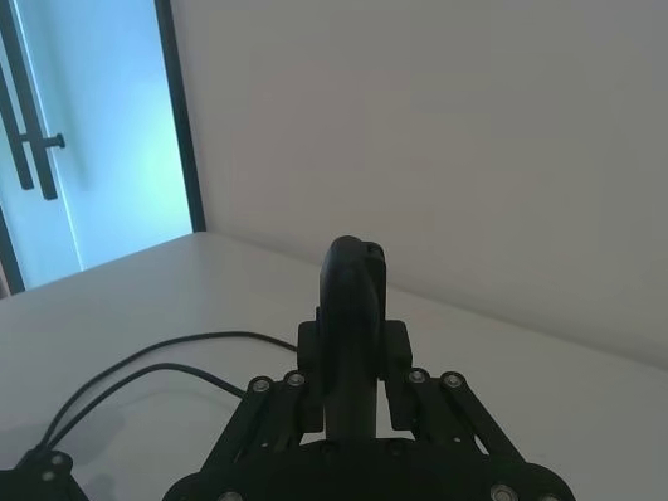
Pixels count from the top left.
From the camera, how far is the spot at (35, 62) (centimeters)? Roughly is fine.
139 cm from the camera.
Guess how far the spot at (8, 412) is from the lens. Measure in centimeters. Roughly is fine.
Maybe 44 cm.
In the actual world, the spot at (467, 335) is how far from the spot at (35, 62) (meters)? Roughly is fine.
approx 1.46 m
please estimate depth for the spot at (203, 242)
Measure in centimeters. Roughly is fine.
It's 79 cm away.
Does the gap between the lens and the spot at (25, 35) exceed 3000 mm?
nope
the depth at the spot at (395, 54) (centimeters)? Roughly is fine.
It's 54 cm away.
